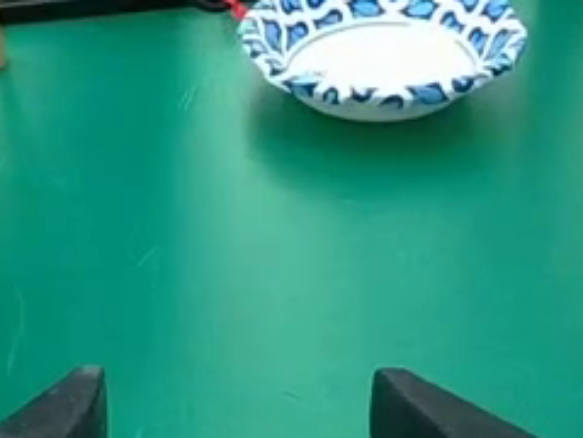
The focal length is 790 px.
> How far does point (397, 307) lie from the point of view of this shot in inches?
Measured from the camera, point (397, 307) is 16.2 inches away.
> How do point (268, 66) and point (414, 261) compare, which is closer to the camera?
Measured from the camera, the closer of point (268, 66) and point (414, 261) is point (414, 261).
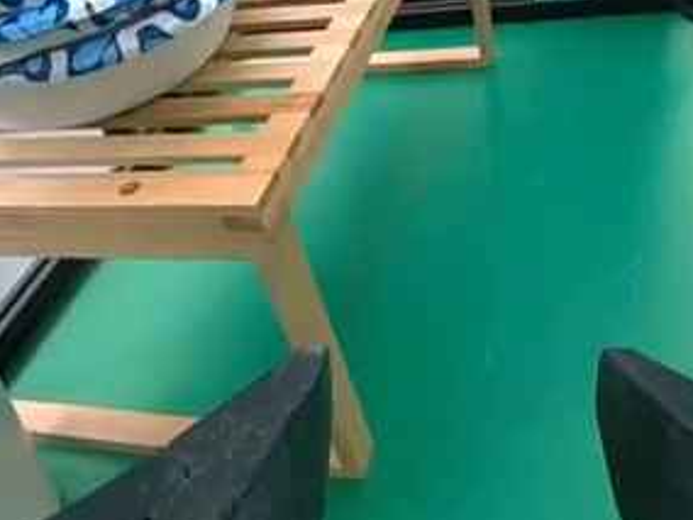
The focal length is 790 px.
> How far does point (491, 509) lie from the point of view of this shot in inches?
Measured from the camera, point (491, 509) is 13.7 inches away.
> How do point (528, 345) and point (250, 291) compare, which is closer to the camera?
Measured from the camera, the closer of point (528, 345) and point (250, 291) is point (528, 345).
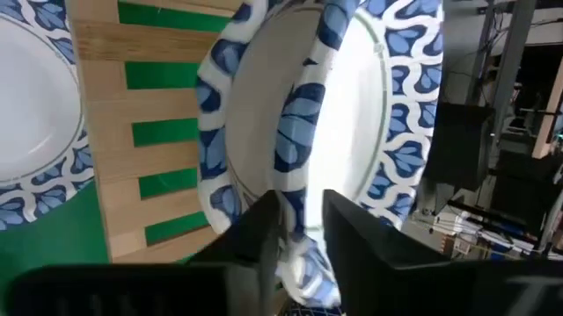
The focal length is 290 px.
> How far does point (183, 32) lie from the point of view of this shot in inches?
Measured from the camera, point (183, 32) is 5.4 inches away.
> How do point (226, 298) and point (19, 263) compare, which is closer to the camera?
Measured from the camera, the closer of point (226, 298) and point (19, 263) is point (226, 298).
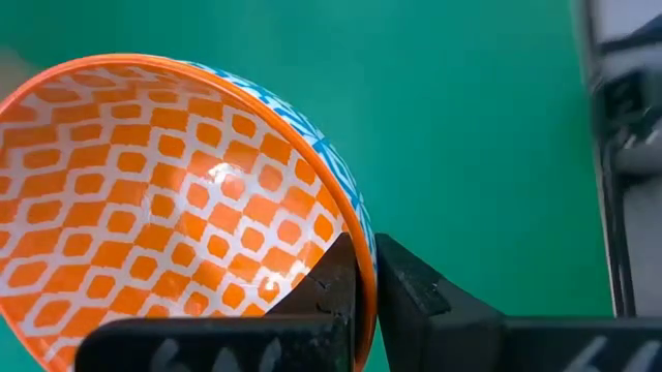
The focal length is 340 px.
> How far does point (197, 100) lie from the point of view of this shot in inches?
Measured from the camera, point (197, 100) is 4.5 inches away.
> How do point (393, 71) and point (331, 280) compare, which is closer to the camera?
Measured from the camera, the closer of point (393, 71) and point (331, 280) is point (331, 280).
